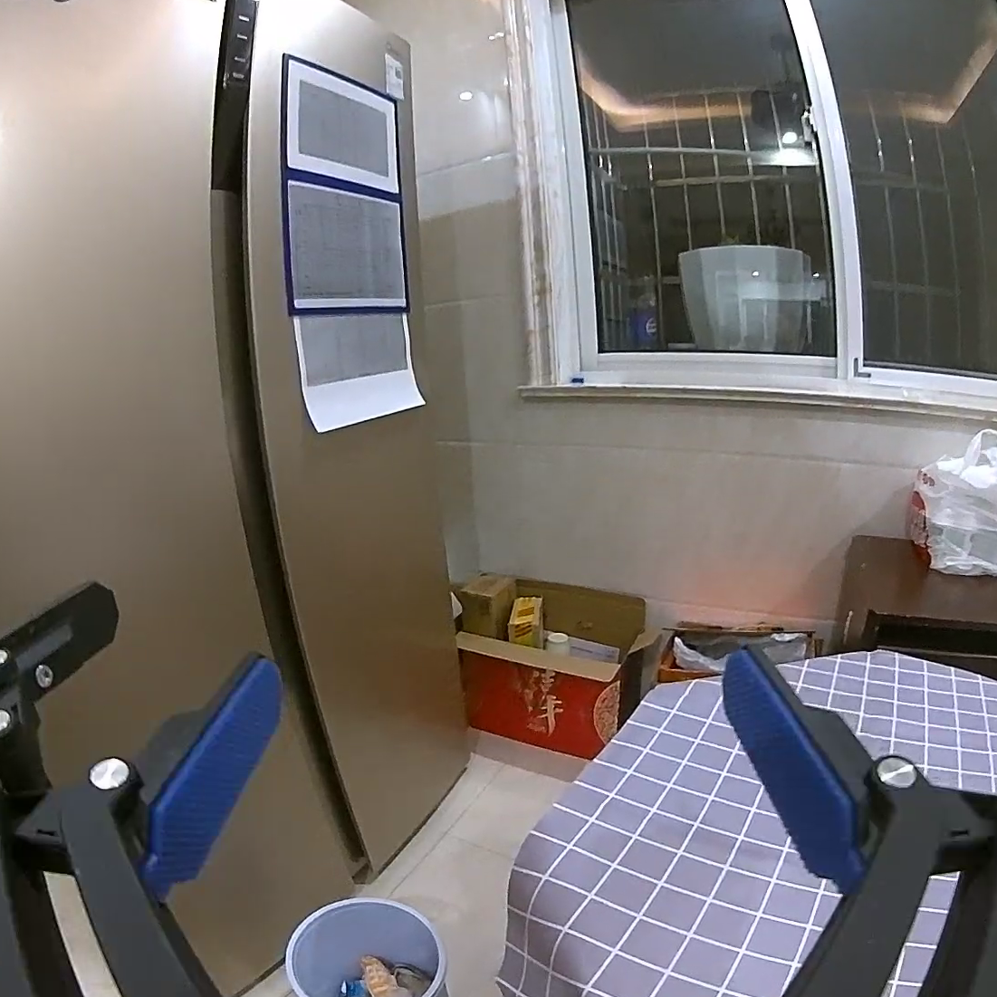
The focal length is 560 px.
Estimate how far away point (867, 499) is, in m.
1.064
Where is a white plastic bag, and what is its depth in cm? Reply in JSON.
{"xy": [970, 512], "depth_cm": 77.9}
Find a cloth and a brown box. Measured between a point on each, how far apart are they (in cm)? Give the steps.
Cloth: pixel (667, 909), depth ≈ 28.6 cm
Brown box: pixel (486, 599), depth ≈ 139.3 cm
Offset across the image ≈ 14.4 cm
Depth offset = 139.3 − 28.6 = 110.7 cm
Total distance = √(offset across the image² + depth offset²) = √(14.4² + 110.7²) = 111.6 cm
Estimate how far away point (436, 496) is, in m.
1.136
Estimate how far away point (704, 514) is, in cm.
127.3
